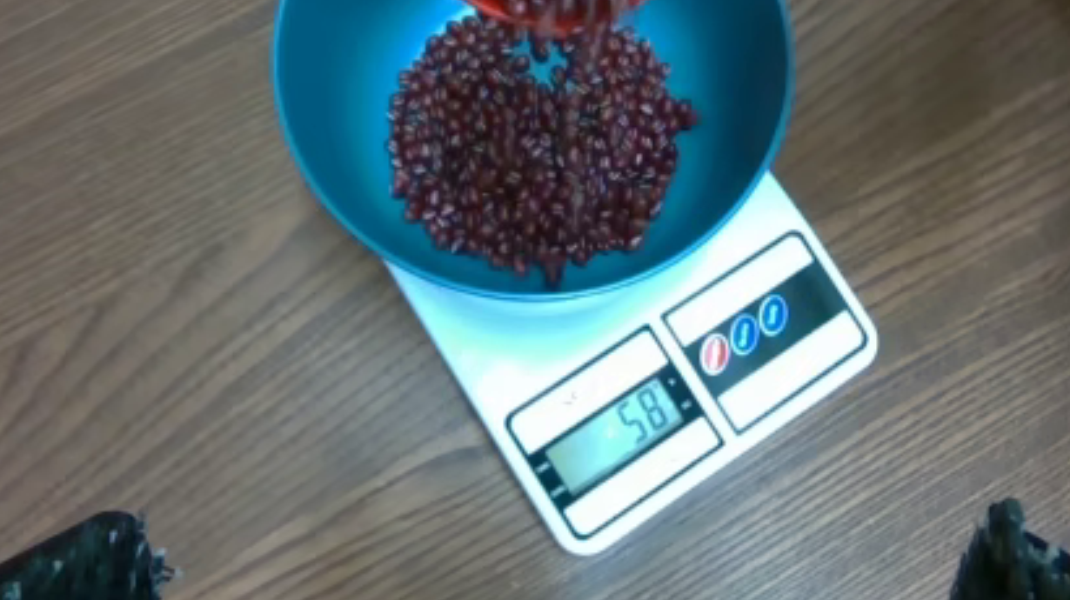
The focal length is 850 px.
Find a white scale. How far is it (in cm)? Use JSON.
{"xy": [632, 382], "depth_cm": 32.9}
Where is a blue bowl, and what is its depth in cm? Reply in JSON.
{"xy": [366, 1], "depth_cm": 31.0}
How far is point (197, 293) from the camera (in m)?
0.350
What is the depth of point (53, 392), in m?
0.338
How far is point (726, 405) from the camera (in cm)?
33.2
